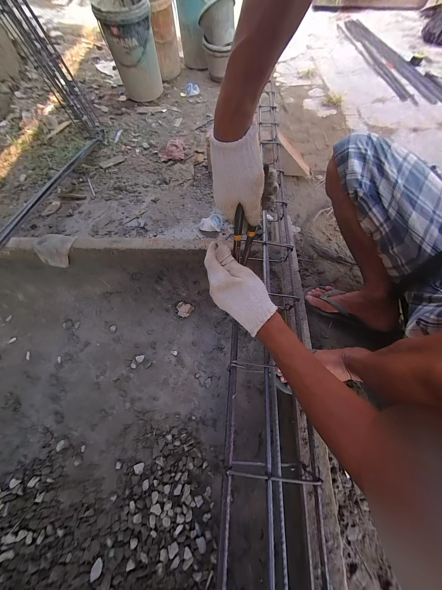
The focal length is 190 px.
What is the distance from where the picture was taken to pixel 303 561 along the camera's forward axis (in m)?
0.377

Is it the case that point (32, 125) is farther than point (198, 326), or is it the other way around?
point (32, 125)

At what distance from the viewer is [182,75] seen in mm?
1331

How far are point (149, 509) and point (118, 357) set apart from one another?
1.428 feet

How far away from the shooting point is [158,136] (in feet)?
3.508

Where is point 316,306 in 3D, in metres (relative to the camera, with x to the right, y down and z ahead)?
(0.305, 0.036, 0.605)

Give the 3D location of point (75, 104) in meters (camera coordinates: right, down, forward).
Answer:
(-0.850, -1.112, 1.099)

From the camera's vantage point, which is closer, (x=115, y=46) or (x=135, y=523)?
(x=135, y=523)

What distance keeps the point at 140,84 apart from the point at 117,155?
568 mm

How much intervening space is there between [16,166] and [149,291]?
106.2cm

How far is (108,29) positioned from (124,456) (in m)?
1.878

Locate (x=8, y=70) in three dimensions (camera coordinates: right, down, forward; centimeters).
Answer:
(-131.2, -138.1, 116.1)

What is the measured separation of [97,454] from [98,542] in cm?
18.8

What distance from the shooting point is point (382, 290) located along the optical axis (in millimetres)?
517

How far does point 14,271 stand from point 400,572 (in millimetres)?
1359

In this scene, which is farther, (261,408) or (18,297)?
(18,297)

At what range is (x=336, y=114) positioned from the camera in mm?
1075

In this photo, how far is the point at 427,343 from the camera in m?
0.217

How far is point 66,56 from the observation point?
135.1cm

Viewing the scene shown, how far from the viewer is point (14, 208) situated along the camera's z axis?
0.863m

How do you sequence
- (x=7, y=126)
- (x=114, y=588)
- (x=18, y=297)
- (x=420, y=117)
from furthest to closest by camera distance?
1. (x=7, y=126)
2. (x=420, y=117)
3. (x=18, y=297)
4. (x=114, y=588)

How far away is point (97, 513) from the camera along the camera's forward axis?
51.7 cm

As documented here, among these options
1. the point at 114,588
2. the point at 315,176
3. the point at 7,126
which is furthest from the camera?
the point at 7,126
